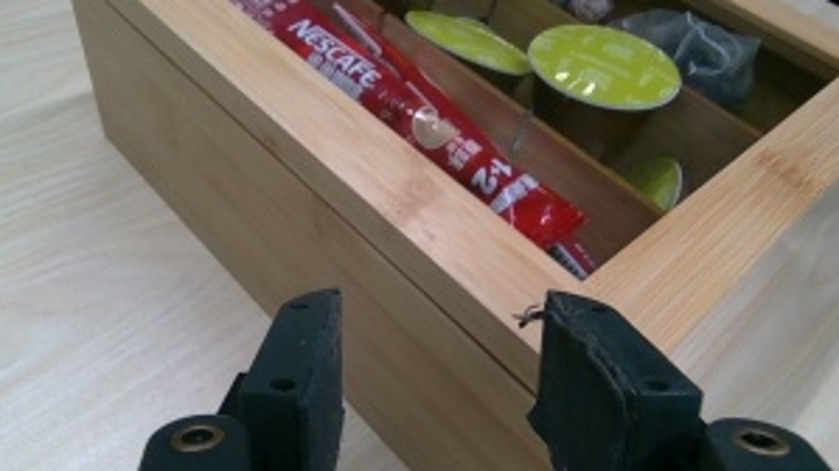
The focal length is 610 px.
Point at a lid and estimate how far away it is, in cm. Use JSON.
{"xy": [596, 63], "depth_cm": 21.0}
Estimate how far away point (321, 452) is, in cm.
8.3
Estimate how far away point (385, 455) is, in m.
0.20
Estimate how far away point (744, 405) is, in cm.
23.3
